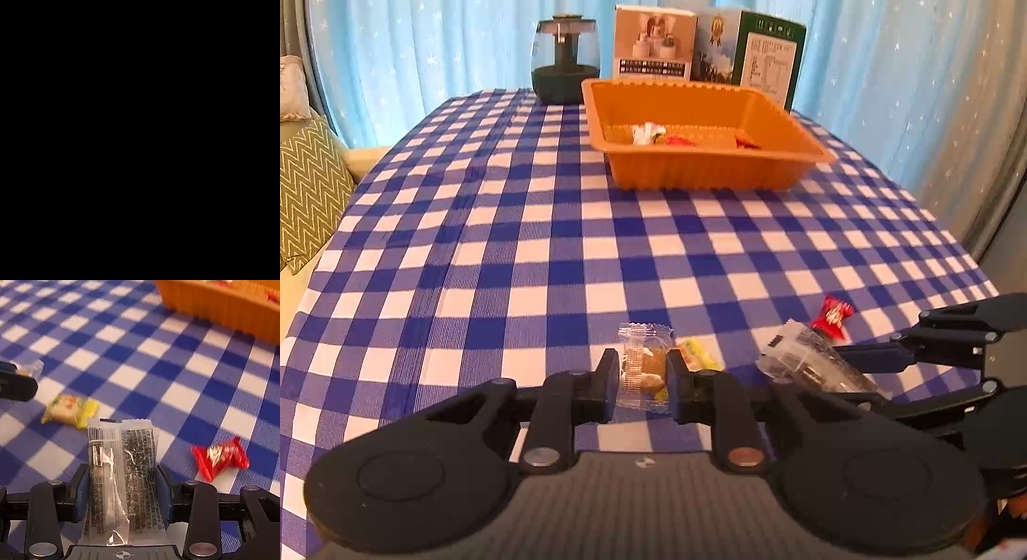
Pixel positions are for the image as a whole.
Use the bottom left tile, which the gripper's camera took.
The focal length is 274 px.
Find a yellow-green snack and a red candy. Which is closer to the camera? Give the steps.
Yellow-green snack: at (70, 410), depth ≈ 21.9 cm
Red candy: at (220, 457), depth ≈ 17.8 cm
Depths: 17.8 < 21.9
Answer: red candy
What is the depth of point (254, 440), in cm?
20.5
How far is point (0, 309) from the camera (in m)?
0.378
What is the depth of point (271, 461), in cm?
19.1
